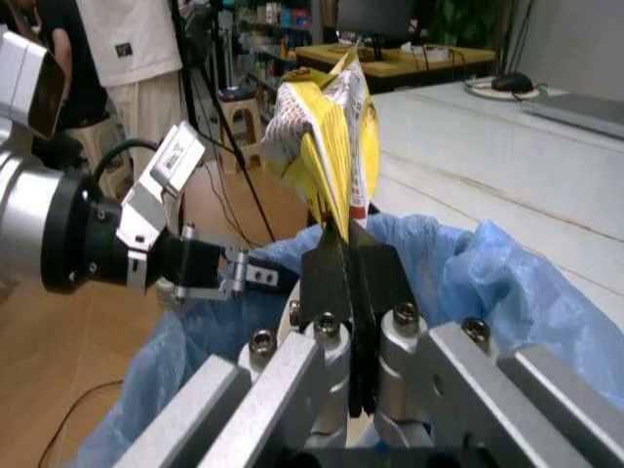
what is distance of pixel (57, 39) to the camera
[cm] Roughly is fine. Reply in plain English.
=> Seen from the camera, pixel (57, 39) lies at a depth of 195 cm.
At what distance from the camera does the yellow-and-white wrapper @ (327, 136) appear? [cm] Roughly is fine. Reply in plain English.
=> The photo places the yellow-and-white wrapper @ (327, 136) at a depth of 14 cm.
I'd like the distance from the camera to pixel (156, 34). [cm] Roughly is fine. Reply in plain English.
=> Looking through the camera, pixel (156, 34) is about 107 cm away.
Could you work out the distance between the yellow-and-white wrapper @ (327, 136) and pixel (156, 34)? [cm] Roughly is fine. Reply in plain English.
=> The segment joining the yellow-and-white wrapper @ (327, 136) and pixel (156, 34) has a length of 118 cm.
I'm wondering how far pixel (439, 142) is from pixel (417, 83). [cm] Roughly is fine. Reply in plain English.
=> Between pixel (417, 83) and pixel (439, 142), the distance is 105 cm.
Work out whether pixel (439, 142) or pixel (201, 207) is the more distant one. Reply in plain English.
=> Measured from the camera, the farther of pixel (439, 142) and pixel (201, 207) is pixel (201, 207).
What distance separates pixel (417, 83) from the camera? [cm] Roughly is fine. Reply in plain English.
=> Pixel (417, 83) lies at roughly 155 cm from the camera.
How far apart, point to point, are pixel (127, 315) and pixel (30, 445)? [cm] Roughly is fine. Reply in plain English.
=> The estimated distance from pixel (30, 445) to pixel (127, 315) is 49 cm.
